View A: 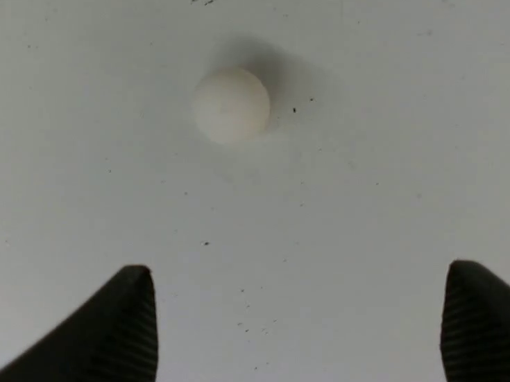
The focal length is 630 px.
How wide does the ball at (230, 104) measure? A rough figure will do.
4 centimetres
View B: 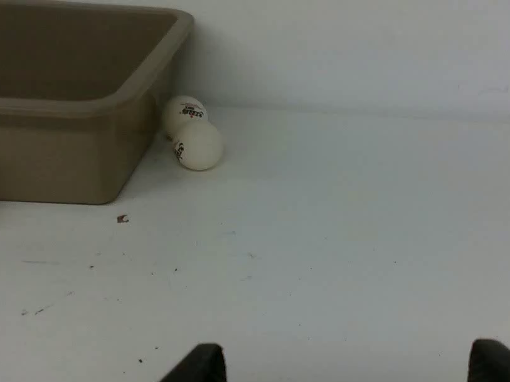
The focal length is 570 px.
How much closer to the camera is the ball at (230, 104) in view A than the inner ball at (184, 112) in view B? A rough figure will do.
15 centimetres
